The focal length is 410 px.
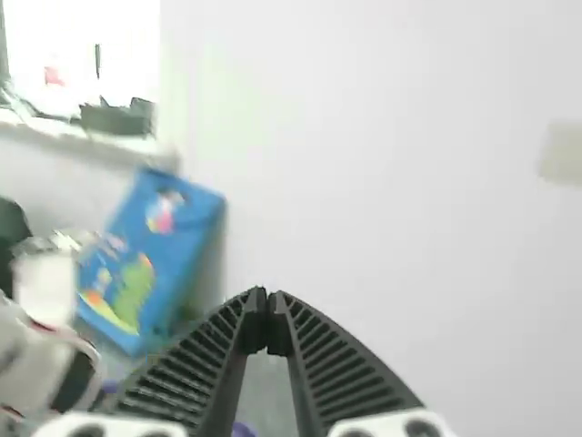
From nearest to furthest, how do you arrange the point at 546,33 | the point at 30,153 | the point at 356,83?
the point at 546,33 < the point at 356,83 < the point at 30,153

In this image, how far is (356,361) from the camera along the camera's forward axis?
0.094 meters

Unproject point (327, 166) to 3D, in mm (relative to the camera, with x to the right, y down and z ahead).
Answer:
(42, -77, 597)

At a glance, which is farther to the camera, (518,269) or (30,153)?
(30,153)

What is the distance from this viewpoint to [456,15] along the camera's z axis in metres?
0.469

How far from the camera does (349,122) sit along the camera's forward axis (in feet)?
1.858

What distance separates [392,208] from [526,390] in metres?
0.267

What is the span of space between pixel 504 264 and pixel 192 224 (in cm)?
48.2

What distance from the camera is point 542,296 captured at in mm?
471

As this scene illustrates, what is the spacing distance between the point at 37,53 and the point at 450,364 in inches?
45.55

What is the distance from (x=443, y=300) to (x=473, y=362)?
3.20 inches

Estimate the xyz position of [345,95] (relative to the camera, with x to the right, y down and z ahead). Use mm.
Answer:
(63, -169, 562)

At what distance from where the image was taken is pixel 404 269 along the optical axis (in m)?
0.561

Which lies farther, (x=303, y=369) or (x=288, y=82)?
(x=288, y=82)

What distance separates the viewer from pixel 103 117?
862 mm

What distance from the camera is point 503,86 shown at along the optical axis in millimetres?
456

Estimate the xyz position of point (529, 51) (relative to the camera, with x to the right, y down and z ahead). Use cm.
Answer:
(24.5, -17.8, 43.7)

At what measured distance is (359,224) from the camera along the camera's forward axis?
58.7cm

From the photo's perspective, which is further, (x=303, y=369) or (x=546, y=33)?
(x=546, y=33)

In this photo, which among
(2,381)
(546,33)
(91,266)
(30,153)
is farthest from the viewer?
(30,153)

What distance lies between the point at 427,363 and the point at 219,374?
1.701 ft

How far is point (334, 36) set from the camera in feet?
1.816

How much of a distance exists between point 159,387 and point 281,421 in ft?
1.491
